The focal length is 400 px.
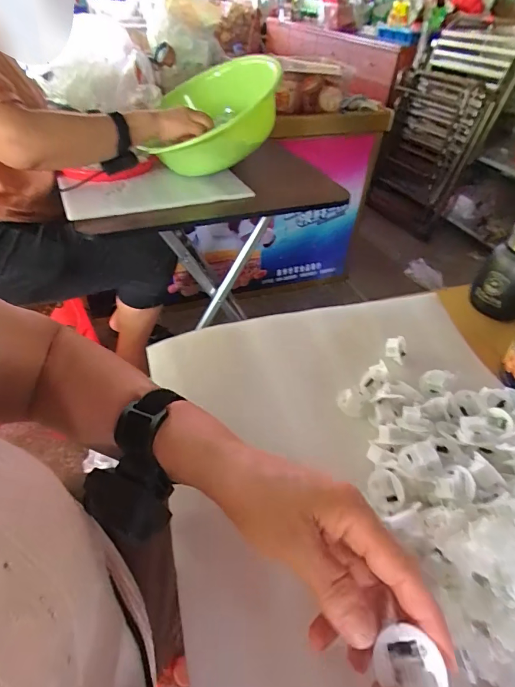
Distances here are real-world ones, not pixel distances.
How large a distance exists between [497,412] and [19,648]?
1.324 feet

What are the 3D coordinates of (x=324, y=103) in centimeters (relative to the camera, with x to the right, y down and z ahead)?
(23.0, -82.7, 136.1)

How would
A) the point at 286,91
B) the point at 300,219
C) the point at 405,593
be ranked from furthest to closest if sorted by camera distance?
the point at 300,219, the point at 286,91, the point at 405,593

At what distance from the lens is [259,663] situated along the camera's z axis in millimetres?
272

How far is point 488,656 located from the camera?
259mm

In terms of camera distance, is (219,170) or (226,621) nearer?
(226,621)

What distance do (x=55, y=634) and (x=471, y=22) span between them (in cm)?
286.5

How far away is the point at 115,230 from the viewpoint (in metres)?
0.717

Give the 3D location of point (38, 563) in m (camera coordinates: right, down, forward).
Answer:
(-0.103, 0.104, 0.188)

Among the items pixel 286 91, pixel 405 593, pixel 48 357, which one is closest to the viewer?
pixel 405 593

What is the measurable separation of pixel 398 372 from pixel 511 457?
144 millimetres

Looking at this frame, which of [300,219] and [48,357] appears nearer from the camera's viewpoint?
[48,357]

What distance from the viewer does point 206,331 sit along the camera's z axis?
0.451 metres

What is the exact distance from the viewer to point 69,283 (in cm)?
94.0

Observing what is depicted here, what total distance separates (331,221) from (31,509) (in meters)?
1.579

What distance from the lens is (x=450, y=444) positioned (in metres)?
0.351

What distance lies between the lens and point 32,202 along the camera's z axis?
2.672 ft

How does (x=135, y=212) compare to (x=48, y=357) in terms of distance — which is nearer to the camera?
(x=48, y=357)

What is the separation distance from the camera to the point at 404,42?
2126 mm

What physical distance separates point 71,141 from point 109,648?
708 millimetres

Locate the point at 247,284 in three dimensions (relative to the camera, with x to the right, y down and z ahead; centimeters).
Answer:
(-4.6, -26.0, 173.6)

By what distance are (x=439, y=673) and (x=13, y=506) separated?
0.703 ft

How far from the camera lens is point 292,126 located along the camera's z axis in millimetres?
1331
